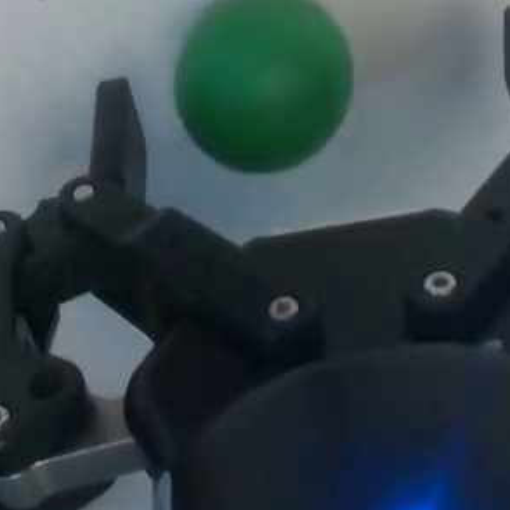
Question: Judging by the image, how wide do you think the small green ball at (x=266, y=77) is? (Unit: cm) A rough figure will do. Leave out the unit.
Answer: 4

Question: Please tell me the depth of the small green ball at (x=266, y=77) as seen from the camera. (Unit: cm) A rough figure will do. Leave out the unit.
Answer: 23

